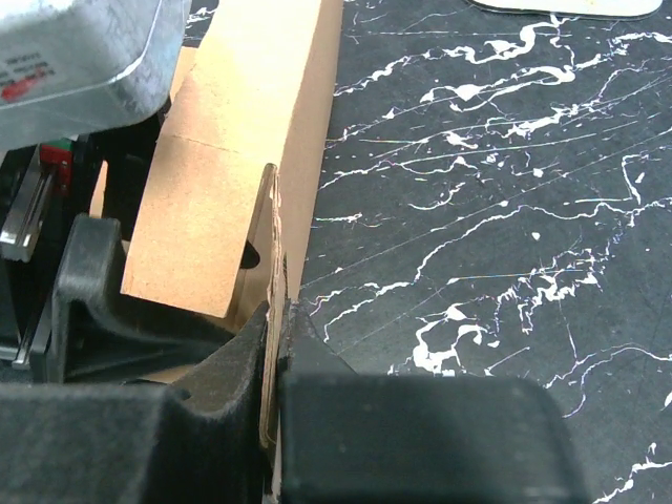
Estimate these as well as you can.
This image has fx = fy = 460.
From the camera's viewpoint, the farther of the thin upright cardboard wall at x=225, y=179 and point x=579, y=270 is point x=579, y=270.
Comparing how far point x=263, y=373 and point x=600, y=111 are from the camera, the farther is point x=600, y=111.
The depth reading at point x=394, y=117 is 0.314 meters.
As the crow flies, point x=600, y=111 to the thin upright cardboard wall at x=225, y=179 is 0.309 meters.
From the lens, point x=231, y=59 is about 0.139 meters away.
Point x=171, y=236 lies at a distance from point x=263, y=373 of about 0.047 meters.
